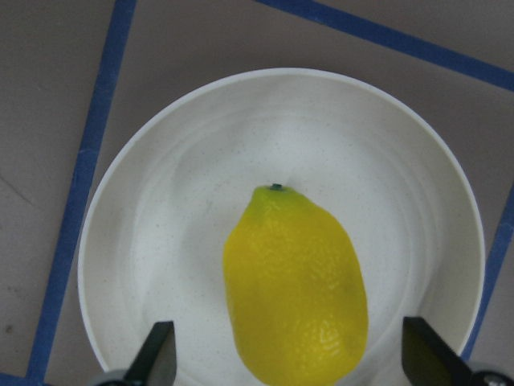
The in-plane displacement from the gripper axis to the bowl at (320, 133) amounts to 0.02 m to the right and 0.08 m up.
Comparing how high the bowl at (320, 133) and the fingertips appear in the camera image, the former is higher.
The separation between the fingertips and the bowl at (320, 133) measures 0.10 m.
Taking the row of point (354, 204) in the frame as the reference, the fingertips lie below it.
